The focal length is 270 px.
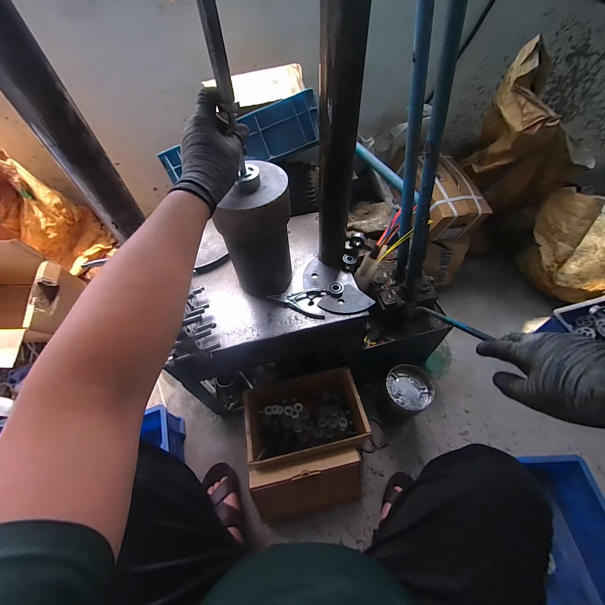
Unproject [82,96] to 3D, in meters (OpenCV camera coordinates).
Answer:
(-0.659, -0.616, 0.823)

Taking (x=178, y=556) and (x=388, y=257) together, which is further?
(x=388, y=257)

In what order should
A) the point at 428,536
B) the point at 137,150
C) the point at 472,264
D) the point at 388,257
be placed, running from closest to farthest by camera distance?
the point at 428,536
the point at 388,257
the point at 137,150
the point at 472,264

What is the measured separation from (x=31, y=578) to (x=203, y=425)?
0.839 meters

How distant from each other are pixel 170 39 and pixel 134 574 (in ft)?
3.956

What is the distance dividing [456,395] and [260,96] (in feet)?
3.587

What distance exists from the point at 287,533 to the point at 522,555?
1.938ft

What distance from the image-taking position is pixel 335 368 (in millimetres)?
903

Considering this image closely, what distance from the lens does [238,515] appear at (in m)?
0.768

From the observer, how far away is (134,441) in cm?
24.1

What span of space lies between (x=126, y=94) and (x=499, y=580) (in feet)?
4.642

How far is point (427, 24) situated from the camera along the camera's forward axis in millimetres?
432

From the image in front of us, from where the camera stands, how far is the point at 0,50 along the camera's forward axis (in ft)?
0.968

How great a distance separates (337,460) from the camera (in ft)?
2.275

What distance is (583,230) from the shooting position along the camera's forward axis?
0.903 m

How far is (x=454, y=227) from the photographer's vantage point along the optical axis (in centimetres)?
105.8

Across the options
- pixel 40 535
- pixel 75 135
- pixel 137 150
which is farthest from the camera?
pixel 137 150

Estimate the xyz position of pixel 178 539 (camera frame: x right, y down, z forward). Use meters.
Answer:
(-0.197, 0.377, 0.438)

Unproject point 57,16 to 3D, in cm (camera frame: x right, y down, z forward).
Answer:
(-60.8, -70.8, 68.2)

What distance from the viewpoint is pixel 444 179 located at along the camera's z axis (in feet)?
3.301

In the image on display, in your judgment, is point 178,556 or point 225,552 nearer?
point 178,556

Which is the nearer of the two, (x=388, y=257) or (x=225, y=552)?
(x=225, y=552)

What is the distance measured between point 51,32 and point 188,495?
3.713 ft
